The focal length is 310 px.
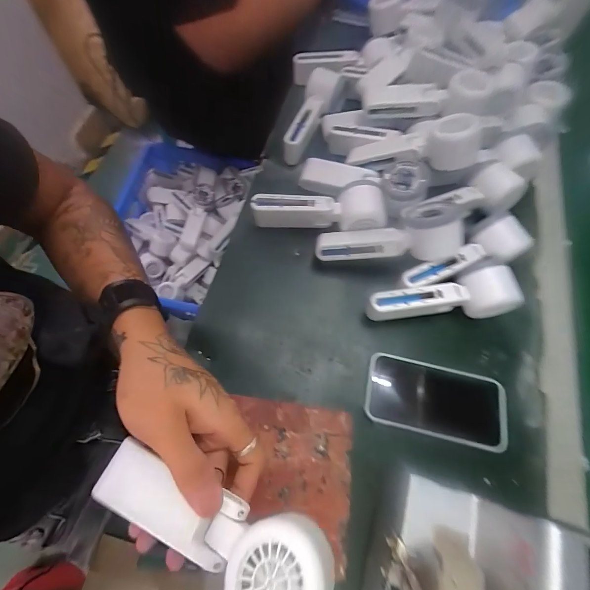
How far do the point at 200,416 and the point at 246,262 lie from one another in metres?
0.221

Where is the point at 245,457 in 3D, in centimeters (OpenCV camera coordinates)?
(-3.7, 12.2, 23.5)

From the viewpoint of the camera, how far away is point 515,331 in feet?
1.224

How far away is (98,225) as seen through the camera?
318 mm

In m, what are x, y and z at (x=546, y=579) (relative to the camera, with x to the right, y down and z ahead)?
(0.142, 0.161, 0.178)

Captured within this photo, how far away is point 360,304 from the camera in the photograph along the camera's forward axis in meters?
0.389

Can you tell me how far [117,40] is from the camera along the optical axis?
0.618 metres

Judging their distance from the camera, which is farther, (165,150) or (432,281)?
(165,150)

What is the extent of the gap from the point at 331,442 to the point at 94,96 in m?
1.562

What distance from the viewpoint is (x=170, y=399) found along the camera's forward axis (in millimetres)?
215

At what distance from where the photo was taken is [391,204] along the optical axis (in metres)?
0.406

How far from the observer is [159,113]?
0.759 metres

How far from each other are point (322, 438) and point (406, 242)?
237 mm

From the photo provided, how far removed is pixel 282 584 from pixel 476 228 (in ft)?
1.293

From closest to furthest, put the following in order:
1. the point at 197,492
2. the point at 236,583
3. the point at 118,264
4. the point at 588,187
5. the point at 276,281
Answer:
the point at 236,583 → the point at 197,492 → the point at 118,264 → the point at 276,281 → the point at 588,187

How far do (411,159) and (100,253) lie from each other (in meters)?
0.376

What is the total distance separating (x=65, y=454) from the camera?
38.0 cm

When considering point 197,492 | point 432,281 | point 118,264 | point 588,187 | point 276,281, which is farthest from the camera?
point 588,187

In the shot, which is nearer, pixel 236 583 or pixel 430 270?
pixel 236 583

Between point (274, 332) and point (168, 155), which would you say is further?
point (168, 155)

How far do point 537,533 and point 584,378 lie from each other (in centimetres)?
77.7

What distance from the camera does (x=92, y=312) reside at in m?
0.263

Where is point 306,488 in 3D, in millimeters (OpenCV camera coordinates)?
(10, 172, 279)
